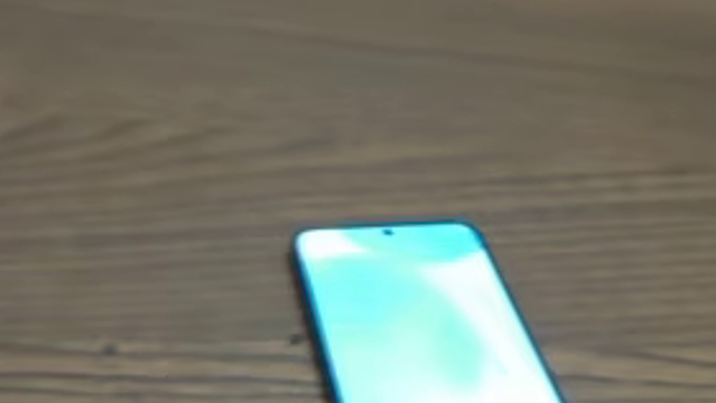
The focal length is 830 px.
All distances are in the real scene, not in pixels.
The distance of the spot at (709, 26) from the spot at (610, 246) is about 27.3 centimeters.
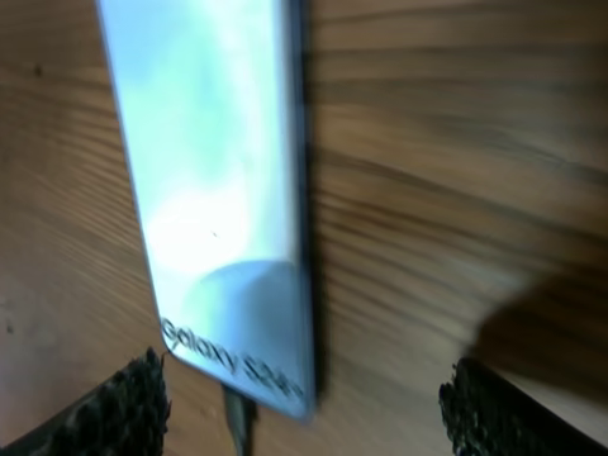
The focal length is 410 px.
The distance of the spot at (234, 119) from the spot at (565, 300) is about 8.8 centimeters.
